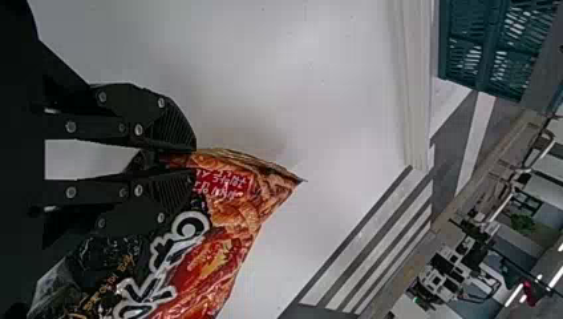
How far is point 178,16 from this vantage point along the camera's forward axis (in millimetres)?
189

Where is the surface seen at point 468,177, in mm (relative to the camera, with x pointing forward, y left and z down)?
(5656, -3592, 379)

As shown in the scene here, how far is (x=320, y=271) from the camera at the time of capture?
288.7 cm

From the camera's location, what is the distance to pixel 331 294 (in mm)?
3562

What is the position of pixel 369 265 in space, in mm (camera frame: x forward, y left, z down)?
(4050, -1179, 1506)

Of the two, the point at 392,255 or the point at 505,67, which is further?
the point at 392,255

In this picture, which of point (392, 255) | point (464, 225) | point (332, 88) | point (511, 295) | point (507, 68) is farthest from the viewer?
point (511, 295)

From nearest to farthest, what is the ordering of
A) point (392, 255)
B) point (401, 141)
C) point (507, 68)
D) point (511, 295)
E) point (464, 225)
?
point (507, 68)
point (401, 141)
point (392, 255)
point (464, 225)
point (511, 295)

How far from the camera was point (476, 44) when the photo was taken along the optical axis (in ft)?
1.267

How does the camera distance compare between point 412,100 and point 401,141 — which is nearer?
point 412,100

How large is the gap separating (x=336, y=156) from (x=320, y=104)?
0.102 metres

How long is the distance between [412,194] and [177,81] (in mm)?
3854

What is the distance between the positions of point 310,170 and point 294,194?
0.124 ft

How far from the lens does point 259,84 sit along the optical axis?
25.7 cm

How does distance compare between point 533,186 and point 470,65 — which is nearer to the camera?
point 470,65

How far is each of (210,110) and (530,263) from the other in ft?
50.055

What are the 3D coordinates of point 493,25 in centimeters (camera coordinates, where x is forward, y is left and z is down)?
(34.5, -25.0, -16.0)

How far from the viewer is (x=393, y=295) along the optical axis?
21.189 feet

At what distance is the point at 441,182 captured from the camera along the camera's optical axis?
4400 mm

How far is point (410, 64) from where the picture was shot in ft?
1.213

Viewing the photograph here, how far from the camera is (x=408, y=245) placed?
5.198m

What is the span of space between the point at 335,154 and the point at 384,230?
358.2 centimetres

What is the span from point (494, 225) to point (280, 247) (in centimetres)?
941.3
